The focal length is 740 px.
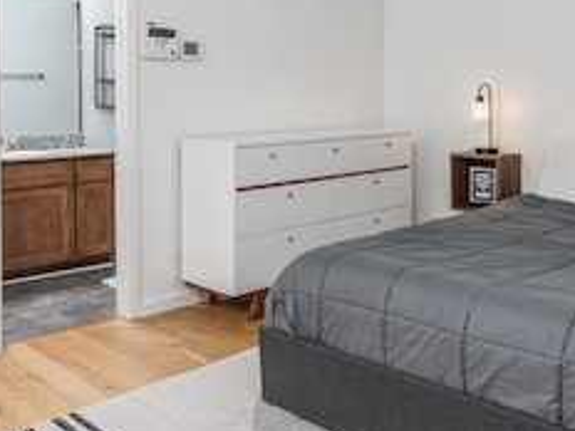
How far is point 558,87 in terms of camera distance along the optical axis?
4079mm

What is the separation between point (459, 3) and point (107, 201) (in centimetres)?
266

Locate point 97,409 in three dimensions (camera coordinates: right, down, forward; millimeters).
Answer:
(-677, 682, 2902)

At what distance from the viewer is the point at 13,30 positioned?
5260 mm

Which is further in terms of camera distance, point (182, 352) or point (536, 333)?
point (182, 352)

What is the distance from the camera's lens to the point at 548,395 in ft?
6.47

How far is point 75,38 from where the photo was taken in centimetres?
554

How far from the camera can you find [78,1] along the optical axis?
5501 mm

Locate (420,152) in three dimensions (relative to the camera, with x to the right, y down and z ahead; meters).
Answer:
(0.90, -0.44, 4.90)

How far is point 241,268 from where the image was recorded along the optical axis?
3.82 metres

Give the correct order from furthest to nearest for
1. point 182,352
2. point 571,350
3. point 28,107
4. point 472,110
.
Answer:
point 28,107 > point 472,110 > point 182,352 > point 571,350

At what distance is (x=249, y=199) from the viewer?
377 centimetres

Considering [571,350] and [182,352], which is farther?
[182,352]

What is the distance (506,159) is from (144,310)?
7.09 ft

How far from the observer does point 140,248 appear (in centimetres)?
392

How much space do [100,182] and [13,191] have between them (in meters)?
0.58

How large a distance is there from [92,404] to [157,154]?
55.4 inches

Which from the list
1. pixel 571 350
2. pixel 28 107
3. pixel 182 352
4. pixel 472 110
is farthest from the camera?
pixel 28 107

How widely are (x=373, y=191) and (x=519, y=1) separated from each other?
1433 millimetres

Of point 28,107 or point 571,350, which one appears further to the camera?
point 28,107

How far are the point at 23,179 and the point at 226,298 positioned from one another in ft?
4.99

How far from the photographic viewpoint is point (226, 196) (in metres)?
3.76

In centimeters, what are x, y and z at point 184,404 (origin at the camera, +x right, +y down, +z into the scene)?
(-37, 67, 291)
